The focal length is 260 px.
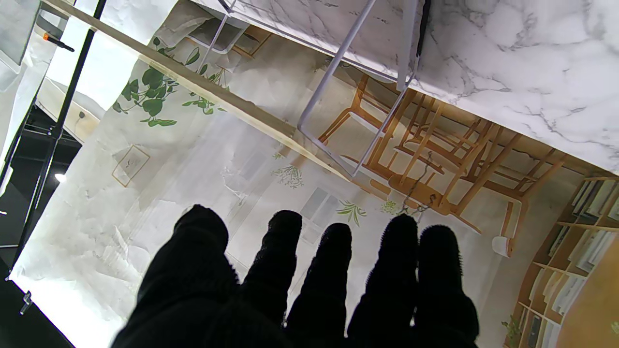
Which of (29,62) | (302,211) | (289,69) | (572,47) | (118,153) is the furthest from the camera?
(29,62)

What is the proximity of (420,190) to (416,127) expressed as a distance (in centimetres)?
17.8

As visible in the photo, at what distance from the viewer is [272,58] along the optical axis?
2.738 feet

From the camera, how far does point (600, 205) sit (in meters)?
0.616

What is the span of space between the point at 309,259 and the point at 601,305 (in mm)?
672

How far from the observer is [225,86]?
0.853 meters

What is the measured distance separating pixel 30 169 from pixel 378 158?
12.244 ft

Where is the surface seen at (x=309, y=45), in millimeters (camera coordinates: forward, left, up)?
(483, -11, 256)

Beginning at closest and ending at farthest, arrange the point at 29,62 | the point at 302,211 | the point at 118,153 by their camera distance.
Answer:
the point at 302,211 → the point at 118,153 → the point at 29,62

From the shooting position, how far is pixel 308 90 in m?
0.815

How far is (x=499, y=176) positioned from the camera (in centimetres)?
69.9

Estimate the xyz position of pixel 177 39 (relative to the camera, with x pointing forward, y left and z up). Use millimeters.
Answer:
(893, 431, 495)

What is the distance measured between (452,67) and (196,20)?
0.889 m

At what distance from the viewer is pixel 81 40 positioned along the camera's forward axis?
1.136 metres

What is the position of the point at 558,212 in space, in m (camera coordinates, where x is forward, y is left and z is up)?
(0.650, -0.635, -0.069)

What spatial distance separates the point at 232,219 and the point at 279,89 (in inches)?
16.68

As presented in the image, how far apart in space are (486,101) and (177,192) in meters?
0.801

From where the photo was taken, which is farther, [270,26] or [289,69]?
[289,69]

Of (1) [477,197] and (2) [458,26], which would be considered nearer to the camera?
(2) [458,26]

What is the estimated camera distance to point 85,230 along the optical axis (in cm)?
87.5

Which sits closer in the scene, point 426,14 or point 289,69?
point 426,14

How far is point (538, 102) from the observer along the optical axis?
0.956 ft

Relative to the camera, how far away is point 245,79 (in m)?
0.844
